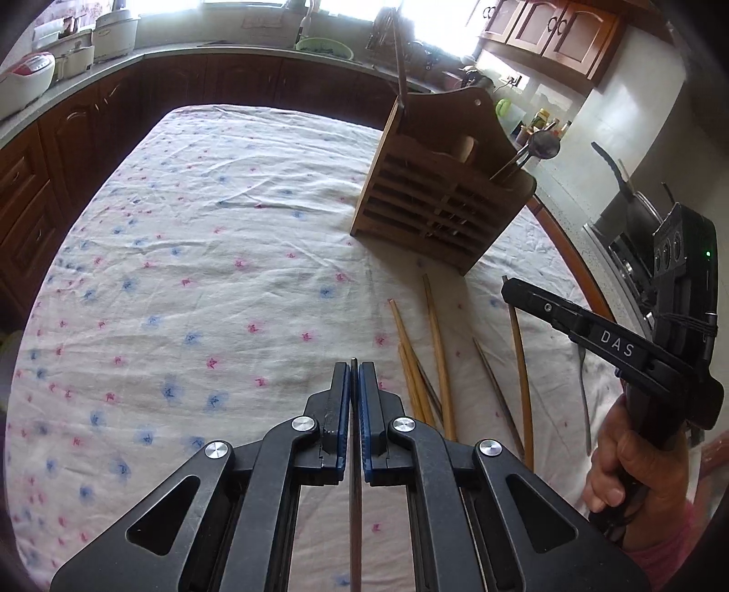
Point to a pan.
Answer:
(633, 205)

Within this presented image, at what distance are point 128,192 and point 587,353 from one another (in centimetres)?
65.3

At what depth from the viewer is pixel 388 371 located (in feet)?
0.677

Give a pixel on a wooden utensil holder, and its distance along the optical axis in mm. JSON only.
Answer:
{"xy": [437, 205], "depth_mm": 243}

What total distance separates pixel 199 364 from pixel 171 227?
14.0 cm

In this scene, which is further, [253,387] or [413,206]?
[413,206]

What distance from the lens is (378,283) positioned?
25.4 cm

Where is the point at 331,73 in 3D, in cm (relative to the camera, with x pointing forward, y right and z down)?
(97.1, -8.5, -102.1)

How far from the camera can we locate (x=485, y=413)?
0.208 m

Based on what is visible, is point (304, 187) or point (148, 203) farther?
point (304, 187)

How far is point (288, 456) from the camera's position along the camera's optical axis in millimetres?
60

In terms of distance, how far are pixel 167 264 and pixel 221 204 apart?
0.091 meters

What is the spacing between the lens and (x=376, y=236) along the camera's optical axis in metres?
0.291

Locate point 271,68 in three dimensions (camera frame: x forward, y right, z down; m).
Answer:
(0.906, -0.353, -1.030)

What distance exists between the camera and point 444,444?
0.063 meters

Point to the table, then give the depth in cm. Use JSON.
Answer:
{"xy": [182, 254], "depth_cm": 20.6}

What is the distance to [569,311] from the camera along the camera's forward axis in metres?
0.128

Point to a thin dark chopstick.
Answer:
(356, 501)

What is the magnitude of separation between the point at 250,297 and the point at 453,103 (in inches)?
10.24

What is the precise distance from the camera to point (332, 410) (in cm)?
8.1
